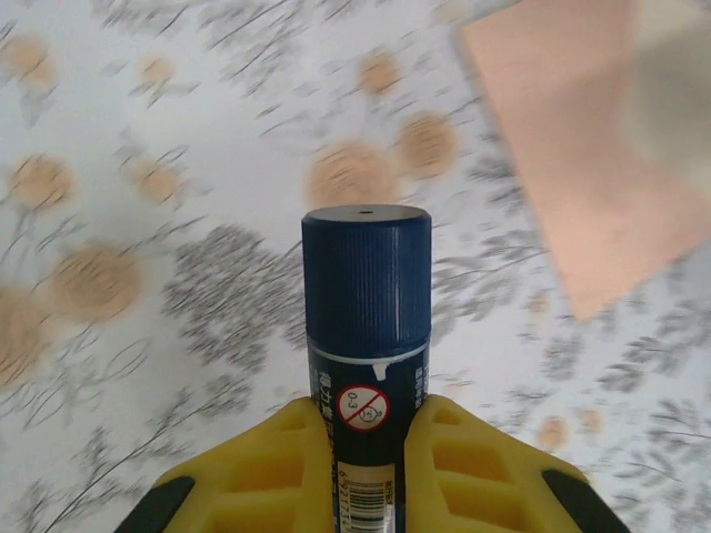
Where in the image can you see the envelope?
(567,156)

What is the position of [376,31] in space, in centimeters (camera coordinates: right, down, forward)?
(0.7, -10.4, 19.0)

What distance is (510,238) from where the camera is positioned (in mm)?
214

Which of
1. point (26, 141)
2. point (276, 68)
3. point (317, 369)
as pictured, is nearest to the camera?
point (317, 369)

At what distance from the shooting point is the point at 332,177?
18.6 cm

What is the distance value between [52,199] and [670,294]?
309mm

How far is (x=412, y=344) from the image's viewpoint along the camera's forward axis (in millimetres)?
79

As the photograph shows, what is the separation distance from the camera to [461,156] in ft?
0.672

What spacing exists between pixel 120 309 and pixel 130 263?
0.69 inches

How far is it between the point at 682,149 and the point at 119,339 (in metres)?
0.307

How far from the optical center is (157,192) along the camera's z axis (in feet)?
0.539

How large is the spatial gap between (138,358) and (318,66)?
0.454 ft

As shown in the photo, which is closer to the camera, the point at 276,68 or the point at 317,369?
the point at 317,369

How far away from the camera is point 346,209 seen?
3.52 inches

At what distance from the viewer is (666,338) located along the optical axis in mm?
250

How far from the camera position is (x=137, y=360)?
16.4cm

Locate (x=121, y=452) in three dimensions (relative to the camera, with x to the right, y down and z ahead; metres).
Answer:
(-0.090, 0.070, 0.162)

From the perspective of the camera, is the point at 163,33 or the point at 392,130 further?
the point at 392,130

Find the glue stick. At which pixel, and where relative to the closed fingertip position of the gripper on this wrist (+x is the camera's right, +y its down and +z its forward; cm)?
(367, 322), offset (0.0, -2.5, -1.8)
